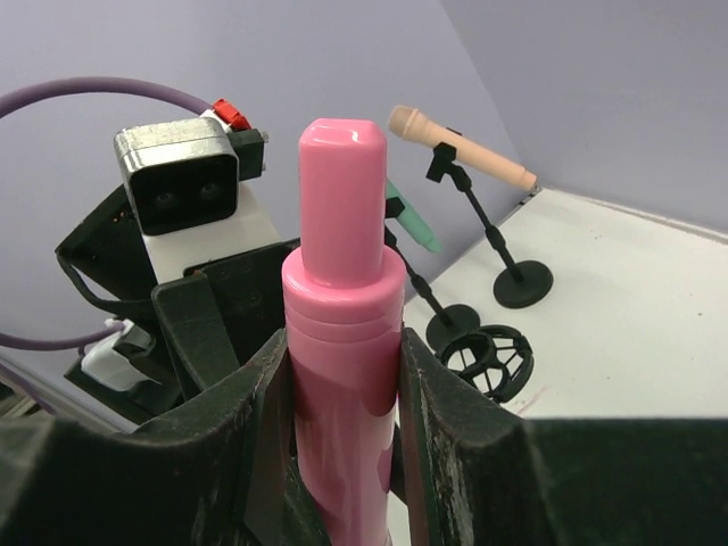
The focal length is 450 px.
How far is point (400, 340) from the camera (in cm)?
12.4
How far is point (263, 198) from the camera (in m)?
0.85
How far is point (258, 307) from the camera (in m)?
0.20
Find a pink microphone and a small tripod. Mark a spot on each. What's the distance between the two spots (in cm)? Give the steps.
Pink microphone: pixel (342, 279), depth ≈ 10.2 cm
Small tripod: pixel (524, 283), depth ≈ 81.5 cm
Offset across the image ≈ 29.4 cm
Depth offset = 81.5 - 10.2 = 71.3 cm
Straight-line distance = √(offset across the image² + depth offset²) = √(29.4² + 71.3²) = 77.1 cm
